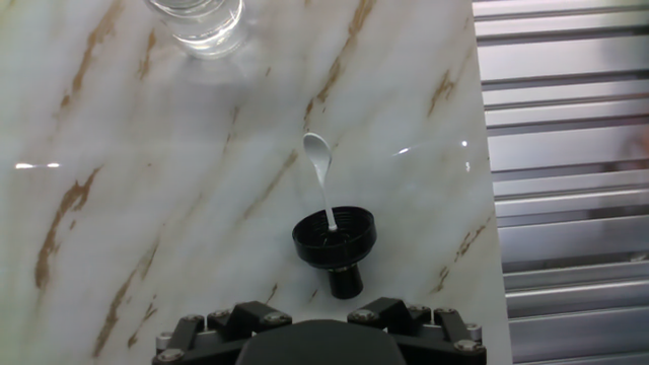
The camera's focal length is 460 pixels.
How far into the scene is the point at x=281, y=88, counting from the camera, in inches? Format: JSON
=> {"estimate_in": 15.6}
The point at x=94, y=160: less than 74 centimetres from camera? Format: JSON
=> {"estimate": true}
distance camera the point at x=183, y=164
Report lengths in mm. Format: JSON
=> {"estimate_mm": 391}
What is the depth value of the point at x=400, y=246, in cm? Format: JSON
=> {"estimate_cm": 39.5}
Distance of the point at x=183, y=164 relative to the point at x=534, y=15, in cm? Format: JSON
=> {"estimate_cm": 33.7}
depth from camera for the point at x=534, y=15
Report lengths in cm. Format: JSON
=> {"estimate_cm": 41.2}
